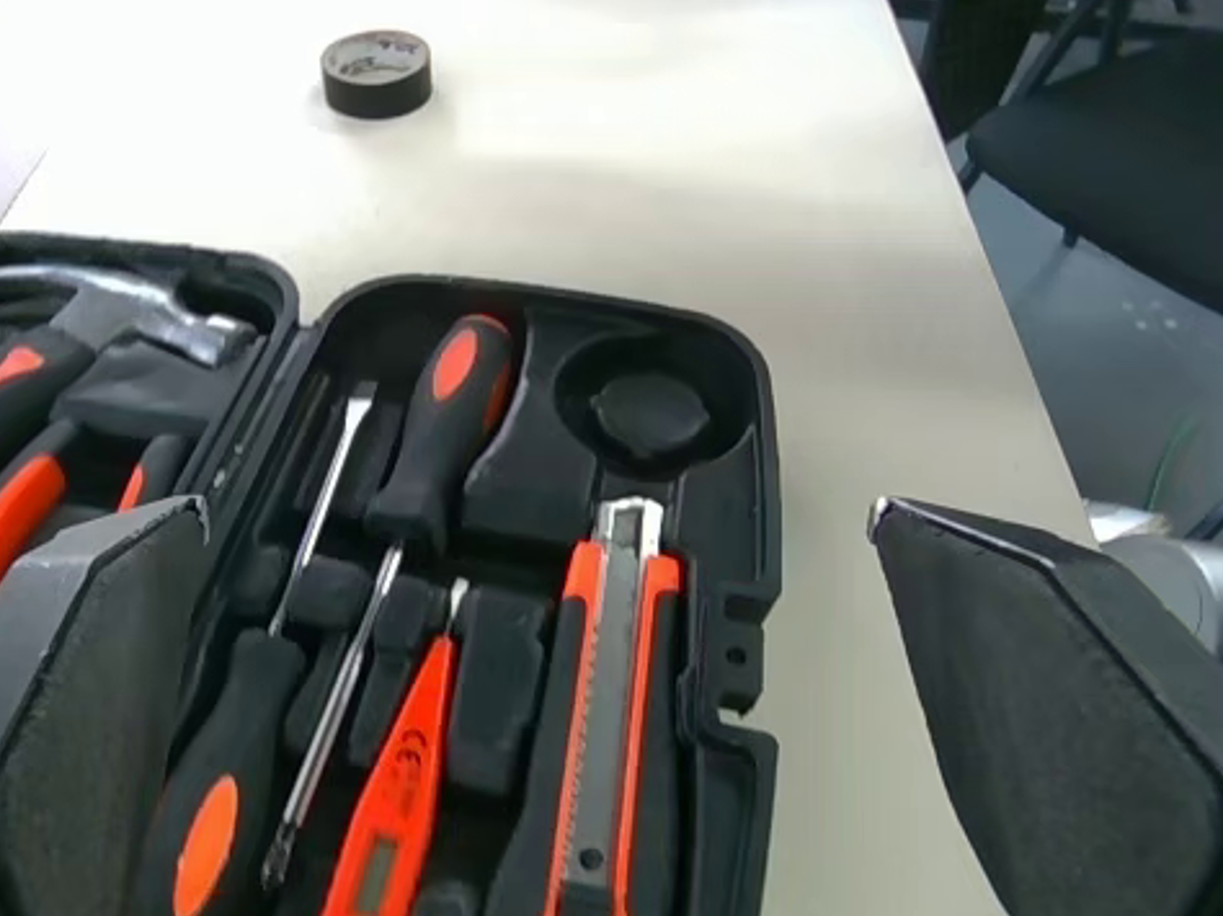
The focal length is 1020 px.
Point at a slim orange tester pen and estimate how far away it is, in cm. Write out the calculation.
Location: (380, 850)
Edges: (346, 838), (425, 862)
Span in the image = sqrt((425 - 346)**2 + (862 - 838)**2) = 83 px
Actual span ~ 1.7 cm
Depth = focal length * actual span / span in the image = 1020 * 1.7 / 83 = 20.9 cm
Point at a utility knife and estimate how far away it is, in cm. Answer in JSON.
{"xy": [597, 759], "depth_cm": 22.1}
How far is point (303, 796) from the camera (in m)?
0.225
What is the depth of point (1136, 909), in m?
0.065
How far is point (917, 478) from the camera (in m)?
0.304
